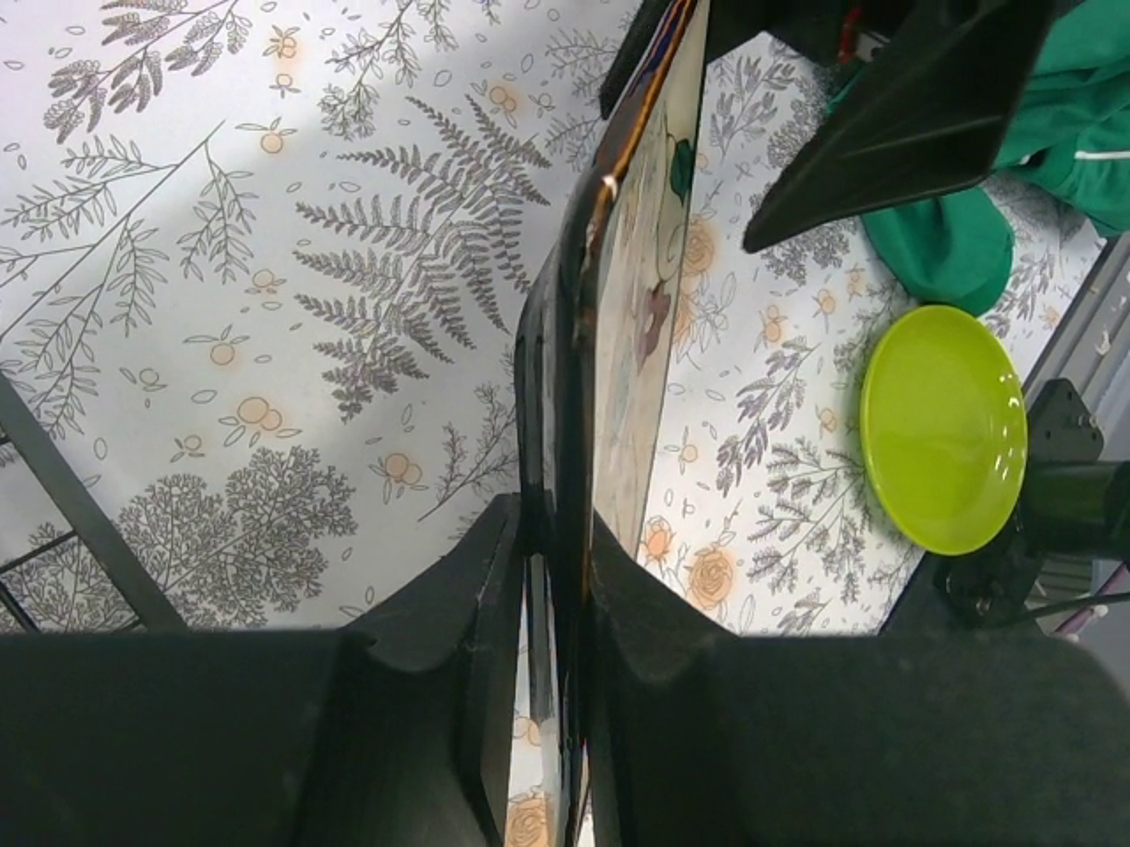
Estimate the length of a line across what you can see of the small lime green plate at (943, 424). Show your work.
Actual span ~ 14.9 cm
Edge pixels: (944, 307), (944, 553)
Span in pixels = 553 - 307 = 246 px
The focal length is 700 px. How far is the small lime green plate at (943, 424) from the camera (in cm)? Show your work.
Distance = focal length * actual span / span in pixels = 700 * 14.9 / 246 = 42.4 cm
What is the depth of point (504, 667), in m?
0.099
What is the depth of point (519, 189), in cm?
32.3
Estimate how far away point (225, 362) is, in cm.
26.5
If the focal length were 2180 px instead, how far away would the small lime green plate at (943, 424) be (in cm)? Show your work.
Distance = focal length * actual span / span in pixels = 2180 * 14.9 / 246 = 132.0 cm
